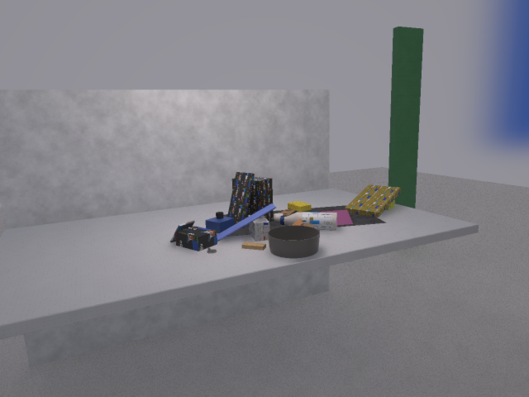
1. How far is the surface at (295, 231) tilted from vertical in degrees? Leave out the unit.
5
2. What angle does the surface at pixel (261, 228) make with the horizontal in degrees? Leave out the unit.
90
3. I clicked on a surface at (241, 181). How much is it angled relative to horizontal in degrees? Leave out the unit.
69
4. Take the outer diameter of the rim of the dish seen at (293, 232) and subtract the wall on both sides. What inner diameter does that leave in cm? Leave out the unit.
14
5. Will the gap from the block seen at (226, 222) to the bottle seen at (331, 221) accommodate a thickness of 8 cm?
Yes
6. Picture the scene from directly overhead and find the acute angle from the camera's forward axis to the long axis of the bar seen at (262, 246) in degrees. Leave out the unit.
69
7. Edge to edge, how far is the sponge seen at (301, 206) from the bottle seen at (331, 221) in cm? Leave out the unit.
18
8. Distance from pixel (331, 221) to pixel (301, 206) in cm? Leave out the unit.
27
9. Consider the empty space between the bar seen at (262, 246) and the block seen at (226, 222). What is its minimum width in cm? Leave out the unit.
16
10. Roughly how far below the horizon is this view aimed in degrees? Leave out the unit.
12
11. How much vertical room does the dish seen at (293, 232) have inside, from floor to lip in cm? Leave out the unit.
5
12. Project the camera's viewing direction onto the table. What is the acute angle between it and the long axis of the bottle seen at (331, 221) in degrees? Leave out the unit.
78
